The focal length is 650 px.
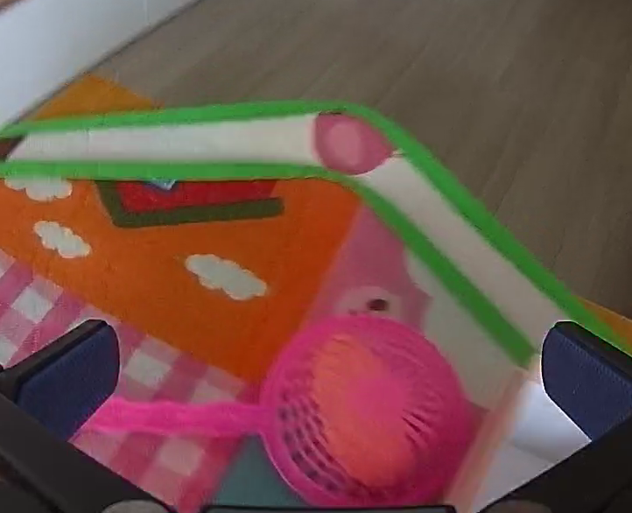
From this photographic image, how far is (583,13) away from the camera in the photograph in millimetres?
1529

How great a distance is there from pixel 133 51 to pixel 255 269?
1.080 m

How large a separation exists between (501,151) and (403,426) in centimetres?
102.1

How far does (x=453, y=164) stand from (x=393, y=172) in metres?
0.823

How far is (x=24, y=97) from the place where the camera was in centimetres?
105.6

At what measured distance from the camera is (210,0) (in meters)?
1.373

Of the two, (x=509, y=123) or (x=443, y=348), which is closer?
(x=443, y=348)

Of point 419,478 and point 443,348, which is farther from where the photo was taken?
point 443,348

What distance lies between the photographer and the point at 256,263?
1.002ft

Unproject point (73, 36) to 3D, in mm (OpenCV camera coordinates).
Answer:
(-447, -391, 1086)

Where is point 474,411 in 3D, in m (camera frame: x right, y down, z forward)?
(0.066, 0.067, 0.268)

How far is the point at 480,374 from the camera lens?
280mm

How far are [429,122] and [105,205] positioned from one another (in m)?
0.962

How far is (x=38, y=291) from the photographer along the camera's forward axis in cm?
28.0

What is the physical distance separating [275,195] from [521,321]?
5.39 inches

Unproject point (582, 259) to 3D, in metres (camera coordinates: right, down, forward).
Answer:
(0.441, 0.013, 1.026)

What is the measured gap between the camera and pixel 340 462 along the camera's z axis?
22.9cm

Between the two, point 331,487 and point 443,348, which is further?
point 443,348

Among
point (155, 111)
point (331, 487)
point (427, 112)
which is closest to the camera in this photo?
point (331, 487)

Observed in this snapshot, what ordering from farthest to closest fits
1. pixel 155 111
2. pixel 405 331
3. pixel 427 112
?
pixel 427 112
pixel 155 111
pixel 405 331

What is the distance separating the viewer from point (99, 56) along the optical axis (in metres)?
1.177

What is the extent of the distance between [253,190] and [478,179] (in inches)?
33.66

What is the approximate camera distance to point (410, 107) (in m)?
1.219
